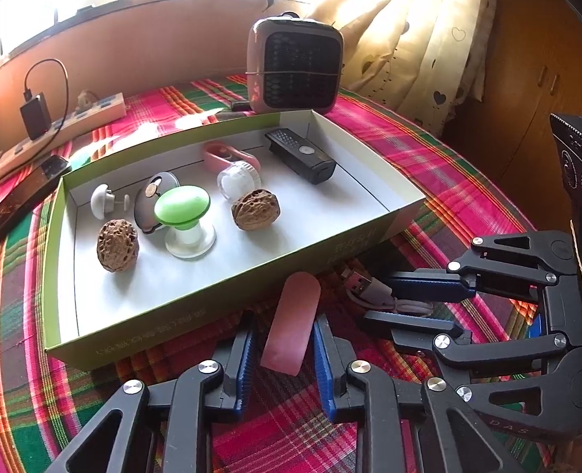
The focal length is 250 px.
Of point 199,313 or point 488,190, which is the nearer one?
point 199,313

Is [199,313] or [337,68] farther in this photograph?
[337,68]

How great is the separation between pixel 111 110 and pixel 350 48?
494mm

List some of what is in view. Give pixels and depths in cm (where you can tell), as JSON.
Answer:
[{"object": "heater", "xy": [294, 65], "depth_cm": 24.3}, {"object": "power strip", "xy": [61, 133]}, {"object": "black charger", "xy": [35, 115]}, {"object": "pink clip", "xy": [292, 322], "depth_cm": 10.7}, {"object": "pink carabiner", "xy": [224, 152], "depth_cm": 19.7}, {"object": "phone", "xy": [16, 205]}]

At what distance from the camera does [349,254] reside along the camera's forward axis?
15.0cm

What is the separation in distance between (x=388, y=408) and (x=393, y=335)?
2.30 inches

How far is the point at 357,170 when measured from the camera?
214 mm

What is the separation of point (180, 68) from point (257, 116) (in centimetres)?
36.2

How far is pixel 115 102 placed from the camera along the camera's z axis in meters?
0.271

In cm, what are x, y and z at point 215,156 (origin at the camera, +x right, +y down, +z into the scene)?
(-5.9, -6.3, 18.6)

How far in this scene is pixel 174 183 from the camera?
0.499 ft

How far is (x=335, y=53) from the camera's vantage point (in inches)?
9.61

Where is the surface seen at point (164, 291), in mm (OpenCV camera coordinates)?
(-71, 30, 127)

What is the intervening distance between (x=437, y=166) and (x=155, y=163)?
321mm

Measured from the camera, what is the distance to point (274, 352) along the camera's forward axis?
100 mm

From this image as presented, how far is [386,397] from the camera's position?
0.061 metres

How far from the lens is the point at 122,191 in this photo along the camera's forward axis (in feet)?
0.571

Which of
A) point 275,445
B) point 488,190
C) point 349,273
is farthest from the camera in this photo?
point 488,190
